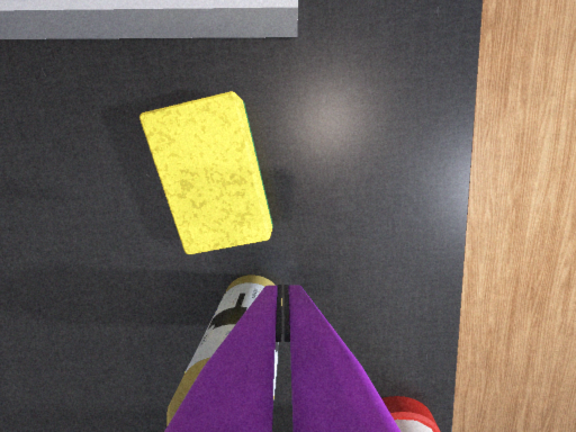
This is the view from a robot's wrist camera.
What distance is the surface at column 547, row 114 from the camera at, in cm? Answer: The surface at column 547, row 114 sits about 101.8cm away.
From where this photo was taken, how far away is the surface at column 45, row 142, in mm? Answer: Somewhere near 213mm.
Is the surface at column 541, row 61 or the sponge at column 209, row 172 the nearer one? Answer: Pretty sure it's the sponge at column 209, row 172.
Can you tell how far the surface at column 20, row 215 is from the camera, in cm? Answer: 23.1cm.
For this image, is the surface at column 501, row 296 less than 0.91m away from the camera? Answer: No
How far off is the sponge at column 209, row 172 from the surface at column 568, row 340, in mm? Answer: About 2034mm, straight-line.
